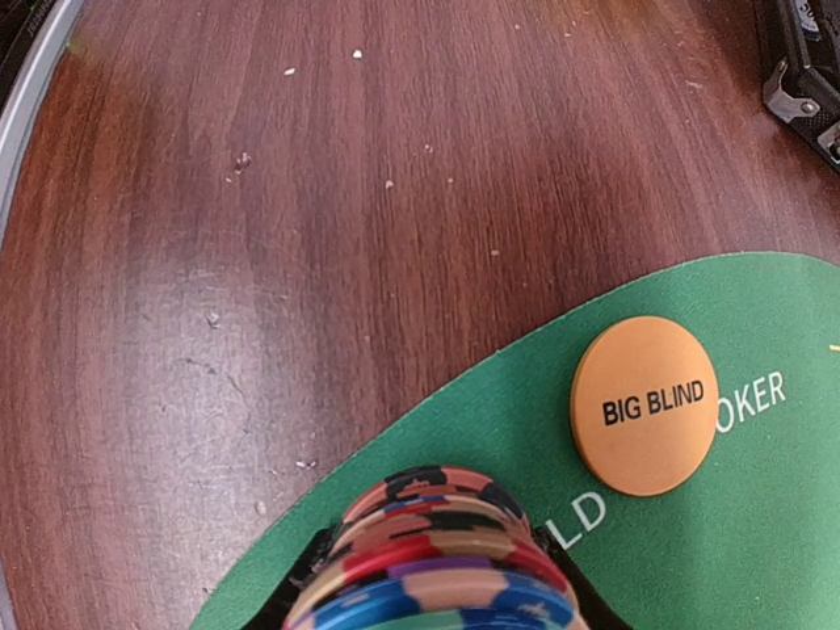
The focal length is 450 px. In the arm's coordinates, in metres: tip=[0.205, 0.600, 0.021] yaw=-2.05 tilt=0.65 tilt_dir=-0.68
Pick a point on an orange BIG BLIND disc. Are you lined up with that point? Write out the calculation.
Orange BIG BLIND disc: pixel (646, 381)
Going straight down, the gripper lands at: (433, 550)
Gap right in the picture ~ 0.058 m
Gap up in the picture ~ 0.037 m
Picture right, in the arm's axes = (cos(yaw), sin(yaw)) = (cos(-2.05), sin(-2.05)) = (-0.461, -0.887)
Picture up, in the arm's axes = (-sin(yaw), cos(yaw)) = (0.887, -0.461)
Move = gap right * picture right + gap up * picture up = 0.058 * (-0.461, -0.887) + 0.037 * (0.887, -0.461) = (0.006, -0.069) m
New position = tip + move = (0.205, 0.600) + (0.006, -0.069) = (0.211, 0.531) m
Distance to move = sqrt(0.006**2 + (-0.069)**2) = 0.069 m
Lined up (within 0.02 m)? 0.069 >= 0.02, so no
